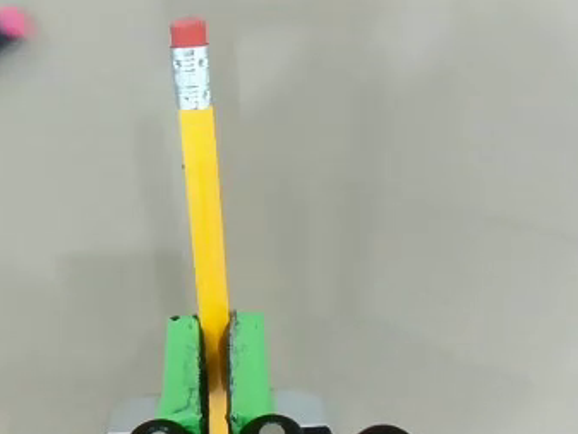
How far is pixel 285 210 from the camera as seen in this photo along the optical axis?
0.559ft

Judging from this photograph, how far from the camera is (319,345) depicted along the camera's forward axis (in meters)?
0.187

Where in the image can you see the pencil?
[201, 174]

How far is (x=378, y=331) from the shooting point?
0.609 ft

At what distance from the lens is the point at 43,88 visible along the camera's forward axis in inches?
6.12

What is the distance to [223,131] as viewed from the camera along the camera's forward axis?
0.162 metres

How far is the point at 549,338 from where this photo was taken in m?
0.189

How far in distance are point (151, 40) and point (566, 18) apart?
0.111 meters

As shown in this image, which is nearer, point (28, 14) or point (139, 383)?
point (28, 14)

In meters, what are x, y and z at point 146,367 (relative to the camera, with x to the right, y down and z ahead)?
(-0.044, 0.048, 0.189)

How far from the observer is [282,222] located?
17.2 cm

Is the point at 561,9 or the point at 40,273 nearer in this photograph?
the point at 561,9

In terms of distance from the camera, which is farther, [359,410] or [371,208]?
[359,410]

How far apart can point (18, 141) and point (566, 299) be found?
0.563 ft

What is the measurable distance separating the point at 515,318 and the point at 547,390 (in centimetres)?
3.5

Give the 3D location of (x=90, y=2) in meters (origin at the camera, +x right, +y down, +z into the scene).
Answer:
(-0.050, -0.055, 0.147)

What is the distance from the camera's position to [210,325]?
14.1cm

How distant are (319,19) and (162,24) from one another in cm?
4.0
